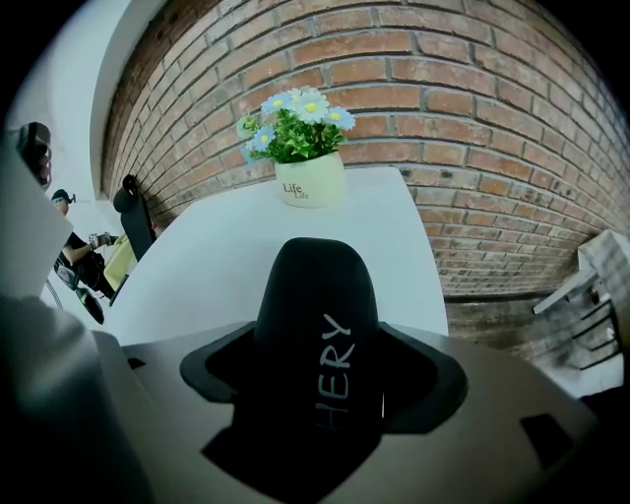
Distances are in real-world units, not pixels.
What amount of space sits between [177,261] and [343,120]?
1.312 feet

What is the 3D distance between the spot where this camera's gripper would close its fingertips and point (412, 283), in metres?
0.104

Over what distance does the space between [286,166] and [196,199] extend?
0.604m

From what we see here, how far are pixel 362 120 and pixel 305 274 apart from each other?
13.76 inches

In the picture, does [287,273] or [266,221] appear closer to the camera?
[287,273]

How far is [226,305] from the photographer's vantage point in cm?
15.8

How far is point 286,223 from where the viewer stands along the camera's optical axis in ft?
0.781

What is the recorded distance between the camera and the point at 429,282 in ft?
0.401

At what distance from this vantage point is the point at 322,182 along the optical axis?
217 millimetres

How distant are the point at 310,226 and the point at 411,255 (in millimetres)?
140

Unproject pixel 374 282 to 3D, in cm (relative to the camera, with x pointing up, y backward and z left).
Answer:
(-2.9, -13.9, -5.7)

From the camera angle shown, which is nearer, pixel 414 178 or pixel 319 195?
pixel 319 195

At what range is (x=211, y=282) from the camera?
7.52 inches

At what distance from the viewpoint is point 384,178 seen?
273 mm

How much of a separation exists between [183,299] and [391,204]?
1.169ft

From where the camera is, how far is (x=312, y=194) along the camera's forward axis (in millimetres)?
231

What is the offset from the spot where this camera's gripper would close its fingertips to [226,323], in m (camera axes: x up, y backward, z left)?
(-0.025, -0.035, 0.092)

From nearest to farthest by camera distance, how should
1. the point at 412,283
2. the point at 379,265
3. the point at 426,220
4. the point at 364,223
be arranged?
the point at 412,283, the point at 379,265, the point at 364,223, the point at 426,220

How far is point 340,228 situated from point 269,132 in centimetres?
16.0

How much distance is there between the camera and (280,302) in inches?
3.47

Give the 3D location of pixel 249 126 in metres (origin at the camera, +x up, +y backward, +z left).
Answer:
(0.197, -0.179, 0.104)

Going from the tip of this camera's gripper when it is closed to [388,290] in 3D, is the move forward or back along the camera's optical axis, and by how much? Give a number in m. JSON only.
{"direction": "forward", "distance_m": 0.023}

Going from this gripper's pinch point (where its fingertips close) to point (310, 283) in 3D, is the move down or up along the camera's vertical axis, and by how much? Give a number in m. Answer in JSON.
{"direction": "up", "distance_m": 0.034}

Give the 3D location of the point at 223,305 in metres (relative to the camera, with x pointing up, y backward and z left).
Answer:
(-0.064, -0.159, 0.112)

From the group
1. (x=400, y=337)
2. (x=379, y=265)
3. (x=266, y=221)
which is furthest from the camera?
(x=266, y=221)

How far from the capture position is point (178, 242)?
0.323m

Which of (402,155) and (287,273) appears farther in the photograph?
(402,155)
